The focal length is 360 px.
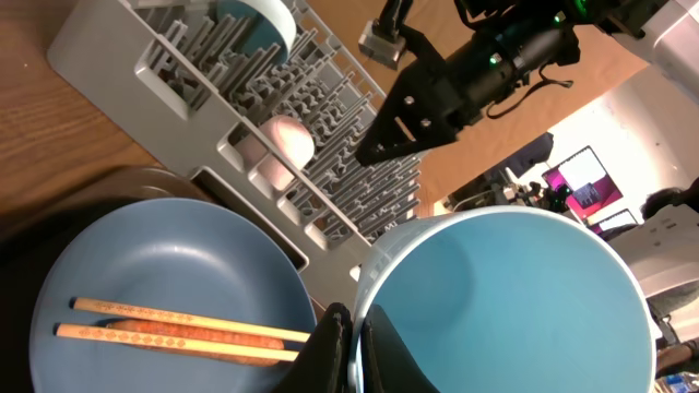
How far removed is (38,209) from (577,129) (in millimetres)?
4318

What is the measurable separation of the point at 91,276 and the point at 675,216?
1.694ft

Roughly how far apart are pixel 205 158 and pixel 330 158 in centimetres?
15.4

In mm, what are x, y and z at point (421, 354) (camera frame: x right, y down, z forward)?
(29, 66, 148)

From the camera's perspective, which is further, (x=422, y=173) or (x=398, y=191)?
(x=422, y=173)

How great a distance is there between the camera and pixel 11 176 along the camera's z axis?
0.25 meters

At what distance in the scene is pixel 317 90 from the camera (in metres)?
0.70

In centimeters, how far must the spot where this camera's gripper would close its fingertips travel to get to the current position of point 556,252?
7.3

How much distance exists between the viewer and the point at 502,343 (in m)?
0.13

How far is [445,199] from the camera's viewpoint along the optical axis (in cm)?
363.4

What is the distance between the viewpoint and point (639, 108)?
3.57 m

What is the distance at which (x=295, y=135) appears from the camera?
36.4cm

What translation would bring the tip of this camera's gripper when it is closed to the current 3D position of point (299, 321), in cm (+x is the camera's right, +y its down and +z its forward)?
(-4.7, 8.0, 22.9)

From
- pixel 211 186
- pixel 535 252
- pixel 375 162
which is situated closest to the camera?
pixel 535 252

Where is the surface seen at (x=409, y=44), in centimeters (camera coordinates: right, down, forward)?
(4.9, -13.3, 30.7)

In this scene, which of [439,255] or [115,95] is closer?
[439,255]

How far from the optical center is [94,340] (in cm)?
22.7

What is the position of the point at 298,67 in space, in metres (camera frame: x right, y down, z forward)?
(-0.103, -0.251, 0.683)

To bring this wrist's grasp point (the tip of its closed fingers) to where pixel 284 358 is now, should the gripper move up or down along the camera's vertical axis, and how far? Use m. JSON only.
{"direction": "down", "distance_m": 0.094}

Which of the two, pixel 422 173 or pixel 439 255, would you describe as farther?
pixel 422 173

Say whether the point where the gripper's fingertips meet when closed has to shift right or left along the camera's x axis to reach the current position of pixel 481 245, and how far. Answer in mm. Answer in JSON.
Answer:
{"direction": "right", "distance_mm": 51}

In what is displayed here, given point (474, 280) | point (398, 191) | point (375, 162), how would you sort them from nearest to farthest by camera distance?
1. point (474, 280)
2. point (375, 162)
3. point (398, 191)

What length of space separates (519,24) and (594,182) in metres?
3.16

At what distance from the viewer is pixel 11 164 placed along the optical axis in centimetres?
25.5

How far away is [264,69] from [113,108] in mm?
269

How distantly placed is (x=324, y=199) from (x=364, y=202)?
0.655 ft

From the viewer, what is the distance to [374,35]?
1.022 feet
